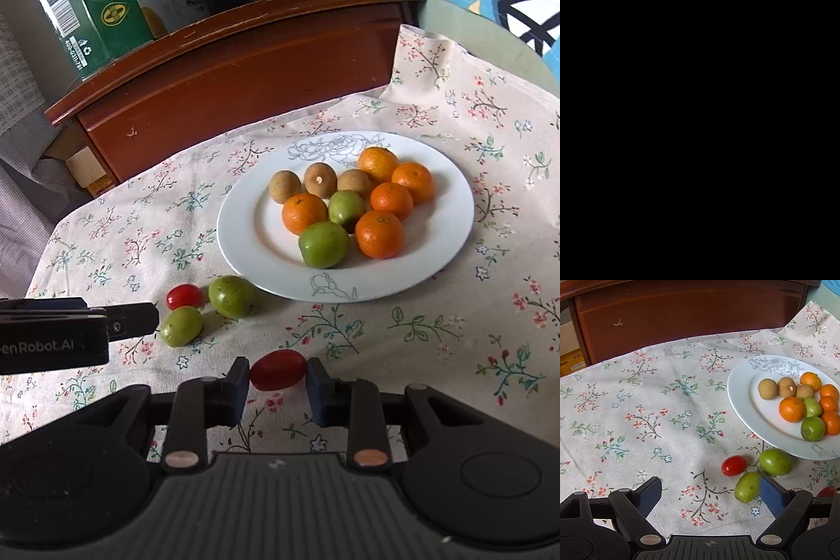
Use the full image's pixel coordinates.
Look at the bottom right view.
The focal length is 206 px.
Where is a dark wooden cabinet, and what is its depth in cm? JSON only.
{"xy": [683, 304], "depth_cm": 28.5}
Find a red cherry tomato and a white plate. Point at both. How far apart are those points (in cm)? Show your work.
Red cherry tomato: at (733, 465), depth ≈ 19.6 cm
White plate: at (738, 383), depth ≈ 27.2 cm
Difference in the image plane ≈ 9.8 cm
Depth difference = 27.2 − 19.6 = 7.6 cm
Straight-line distance = √(difference in the image plane² + depth difference²) = √(9.8² + 7.6²) = 12.4 cm
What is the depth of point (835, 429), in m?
0.225
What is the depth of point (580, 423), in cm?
23.0
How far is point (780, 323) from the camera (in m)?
0.386
